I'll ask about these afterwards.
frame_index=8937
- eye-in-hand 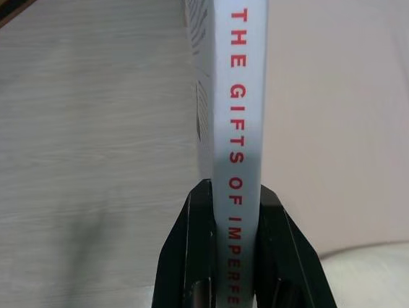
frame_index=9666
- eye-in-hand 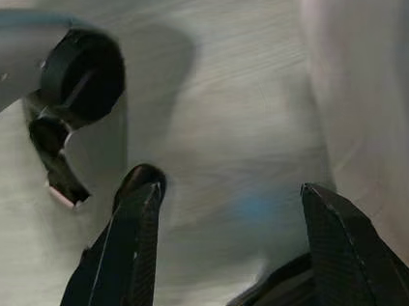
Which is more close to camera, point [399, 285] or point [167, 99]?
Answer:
Point [399, 285].
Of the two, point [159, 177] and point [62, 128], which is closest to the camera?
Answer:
Point [62, 128].
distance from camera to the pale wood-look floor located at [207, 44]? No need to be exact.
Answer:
57 cm.
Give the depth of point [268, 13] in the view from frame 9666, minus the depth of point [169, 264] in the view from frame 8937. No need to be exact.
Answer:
48 cm.
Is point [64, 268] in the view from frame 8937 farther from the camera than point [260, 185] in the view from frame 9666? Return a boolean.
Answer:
True
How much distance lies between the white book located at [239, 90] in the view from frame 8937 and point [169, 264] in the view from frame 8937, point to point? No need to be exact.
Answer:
4 cm.
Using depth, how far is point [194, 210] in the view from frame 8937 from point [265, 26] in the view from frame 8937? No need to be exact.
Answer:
5 cm.
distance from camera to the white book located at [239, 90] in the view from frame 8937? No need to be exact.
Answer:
7 cm.
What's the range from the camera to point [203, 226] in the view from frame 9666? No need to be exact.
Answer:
56 cm.
